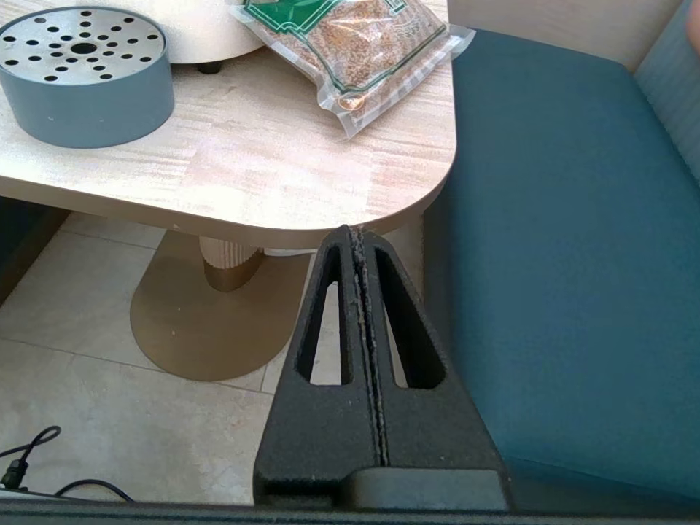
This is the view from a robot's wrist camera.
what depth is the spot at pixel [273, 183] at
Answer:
32.9 cm
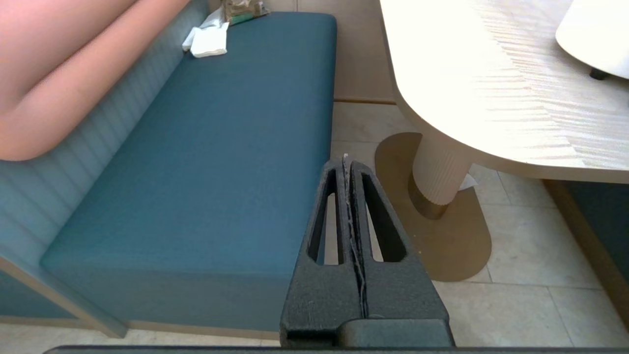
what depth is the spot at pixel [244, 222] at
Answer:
60.9 cm
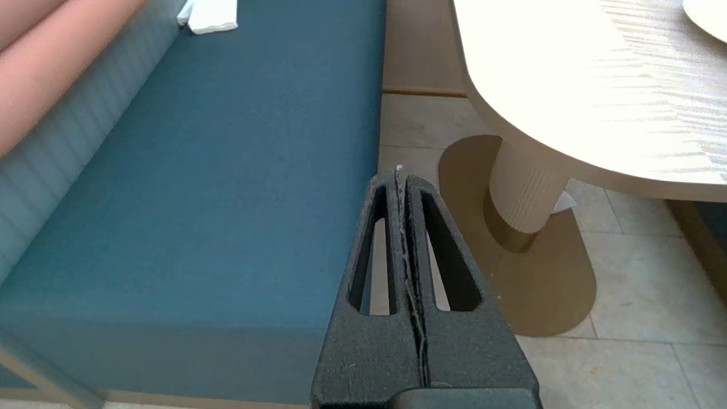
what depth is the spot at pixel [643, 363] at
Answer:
103.8 cm
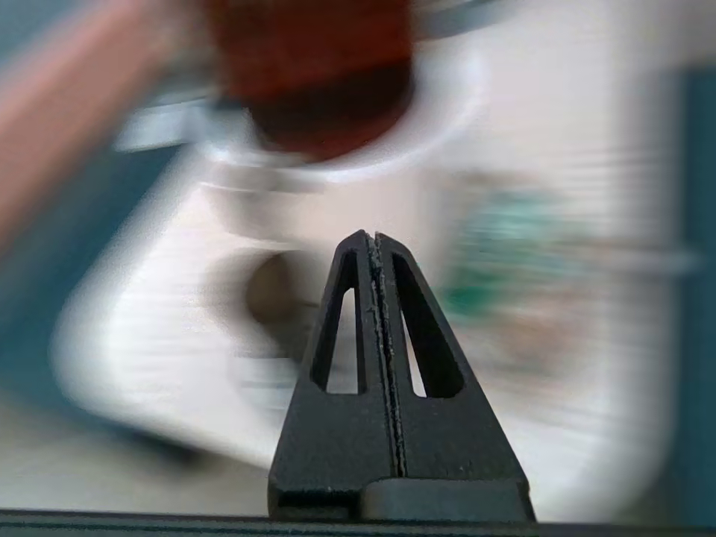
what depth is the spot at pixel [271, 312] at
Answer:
37.7 cm
